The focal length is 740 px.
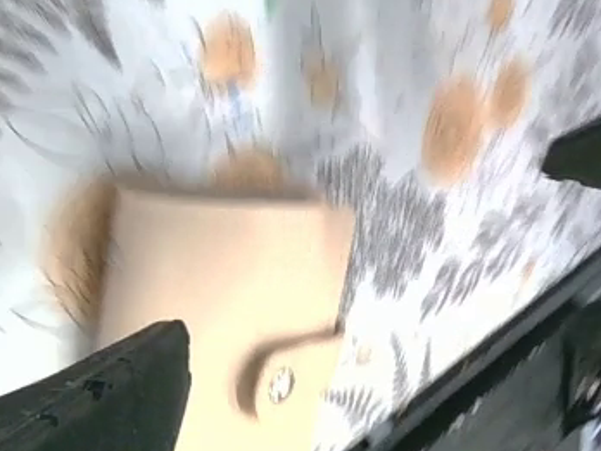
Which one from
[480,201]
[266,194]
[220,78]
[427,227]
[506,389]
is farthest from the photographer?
[506,389]

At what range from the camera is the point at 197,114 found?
7.94 inches

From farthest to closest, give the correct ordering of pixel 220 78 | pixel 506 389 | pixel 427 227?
pixel 506 389 > pixel 427 227 > pixel 220 78

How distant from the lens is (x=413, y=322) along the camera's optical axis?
0.298m

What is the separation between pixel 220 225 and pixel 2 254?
5.2cm

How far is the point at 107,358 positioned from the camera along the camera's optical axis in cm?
12.4

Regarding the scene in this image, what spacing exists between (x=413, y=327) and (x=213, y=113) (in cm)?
13.6

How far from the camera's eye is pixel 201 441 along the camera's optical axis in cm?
21.2

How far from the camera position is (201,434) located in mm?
211

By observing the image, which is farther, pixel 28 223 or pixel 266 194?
pixel 266 194

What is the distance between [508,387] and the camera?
37.5 cm

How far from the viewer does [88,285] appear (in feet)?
0.625

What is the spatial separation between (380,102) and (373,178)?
0.026 m

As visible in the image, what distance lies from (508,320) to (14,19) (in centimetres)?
27.1

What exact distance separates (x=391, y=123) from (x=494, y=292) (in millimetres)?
124

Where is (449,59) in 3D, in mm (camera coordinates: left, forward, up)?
(-57, 276, 62)

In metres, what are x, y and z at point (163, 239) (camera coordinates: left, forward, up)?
(0.034, 0.195, -0.004)

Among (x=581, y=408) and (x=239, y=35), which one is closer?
(x=239, y=35)

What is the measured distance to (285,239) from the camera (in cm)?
21.4

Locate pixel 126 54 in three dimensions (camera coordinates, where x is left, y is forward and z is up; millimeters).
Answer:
(40, 184, 40)

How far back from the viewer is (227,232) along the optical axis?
202mm

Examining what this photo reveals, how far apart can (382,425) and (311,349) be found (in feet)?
0.305
